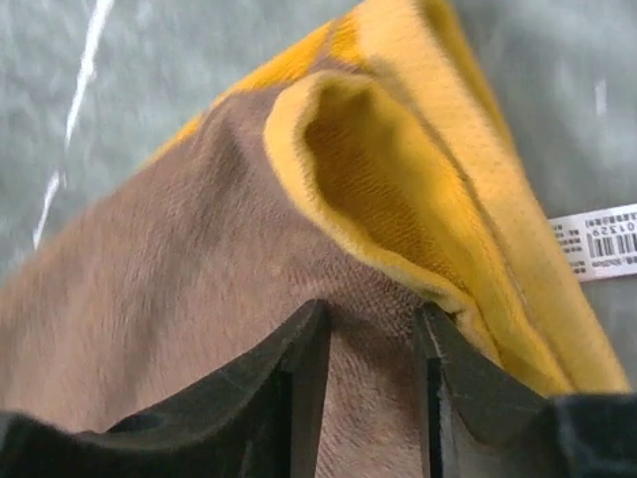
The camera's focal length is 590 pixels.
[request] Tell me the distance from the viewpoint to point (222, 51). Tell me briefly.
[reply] Depth: 17.4 cm.
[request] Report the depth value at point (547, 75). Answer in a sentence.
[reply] I'd estimate 12.9 cm.
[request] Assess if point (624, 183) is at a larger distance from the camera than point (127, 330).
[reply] No
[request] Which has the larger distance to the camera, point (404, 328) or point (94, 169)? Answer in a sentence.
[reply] I think point (94, 169).
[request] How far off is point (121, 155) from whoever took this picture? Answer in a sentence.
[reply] The depth is 20.0 cm.
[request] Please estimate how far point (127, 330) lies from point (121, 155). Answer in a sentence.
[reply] It comes to 5.6 cm.
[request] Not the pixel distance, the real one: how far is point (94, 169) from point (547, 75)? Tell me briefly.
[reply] Roughly 14.8 cm in a straight line.
